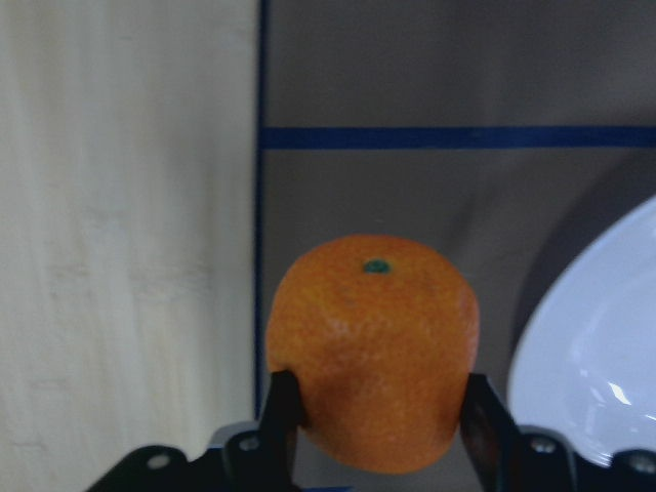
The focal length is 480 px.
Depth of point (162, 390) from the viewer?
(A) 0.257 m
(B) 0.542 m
(A) 0.257 m

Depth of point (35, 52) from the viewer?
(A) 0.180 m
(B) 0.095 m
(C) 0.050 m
(A) 0.180 m

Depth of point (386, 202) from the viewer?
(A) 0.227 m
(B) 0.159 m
(A) 0.227 m

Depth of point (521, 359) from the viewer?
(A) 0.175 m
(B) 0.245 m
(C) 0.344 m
(B) 0.245 m

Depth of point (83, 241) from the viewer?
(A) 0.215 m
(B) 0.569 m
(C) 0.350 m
(A) 0.215 m

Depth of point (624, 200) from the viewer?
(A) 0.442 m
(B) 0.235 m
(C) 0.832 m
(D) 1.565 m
(B) 0.235 m

